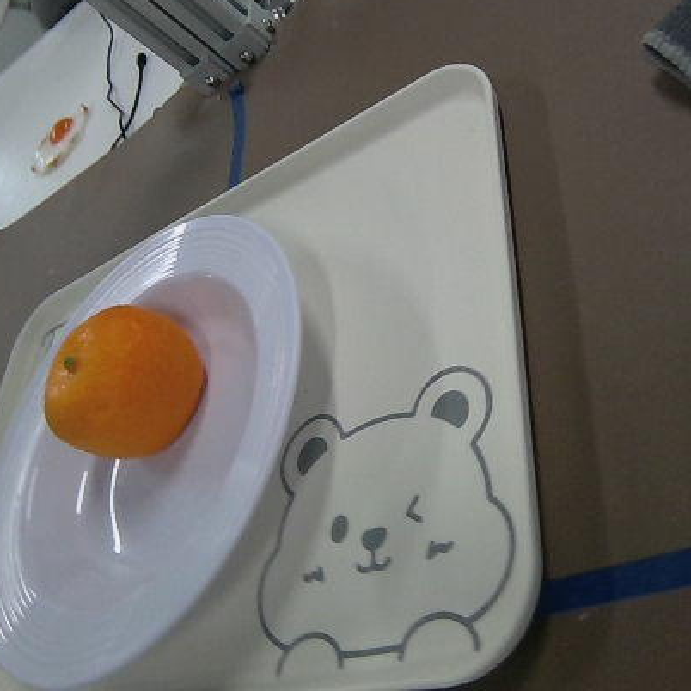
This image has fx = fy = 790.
**Could you tell me the width of the orange at pixel [126, 380]?**
6.5 cm

**Roughly how far is the tray at pixel [404, 480] from the plate at pixel [98, 549] in the actual scene?**
16.0 cm

